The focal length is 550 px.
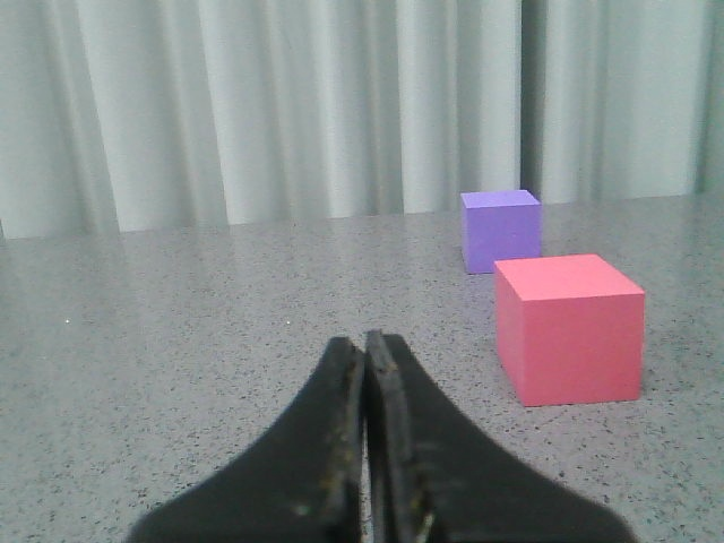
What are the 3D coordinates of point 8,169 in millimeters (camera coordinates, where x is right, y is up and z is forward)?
(-448, 98, 707)

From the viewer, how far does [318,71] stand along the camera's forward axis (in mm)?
677

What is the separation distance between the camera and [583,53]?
66.7 cm

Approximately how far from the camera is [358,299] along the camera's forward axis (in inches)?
17.68

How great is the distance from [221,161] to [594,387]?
546 millimetres

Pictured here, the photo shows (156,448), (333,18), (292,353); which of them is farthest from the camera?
(333,18)

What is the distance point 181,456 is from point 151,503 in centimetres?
3.2

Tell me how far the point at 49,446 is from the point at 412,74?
0.535m

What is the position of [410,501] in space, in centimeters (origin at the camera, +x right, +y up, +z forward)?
(0.6, -3.2, 6.9)

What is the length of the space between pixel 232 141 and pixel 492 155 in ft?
1.077

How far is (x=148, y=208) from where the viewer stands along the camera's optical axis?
0.732 metres

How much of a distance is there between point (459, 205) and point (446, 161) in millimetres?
64

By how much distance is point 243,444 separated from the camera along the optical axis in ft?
0.917

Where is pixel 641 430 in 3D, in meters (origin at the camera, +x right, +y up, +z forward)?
(0.133, -0.088, 0.267)

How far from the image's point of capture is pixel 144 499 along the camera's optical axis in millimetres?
249

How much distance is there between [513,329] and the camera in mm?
302

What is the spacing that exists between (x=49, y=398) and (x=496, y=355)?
274mm

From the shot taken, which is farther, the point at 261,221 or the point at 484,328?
the point at 261,221

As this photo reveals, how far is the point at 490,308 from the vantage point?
16.24 inches

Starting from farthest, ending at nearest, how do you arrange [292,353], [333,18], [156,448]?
[333,18] → [292,353] → [156,448]

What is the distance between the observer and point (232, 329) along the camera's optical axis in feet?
1.356

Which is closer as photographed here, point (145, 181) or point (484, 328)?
point (484, 328)
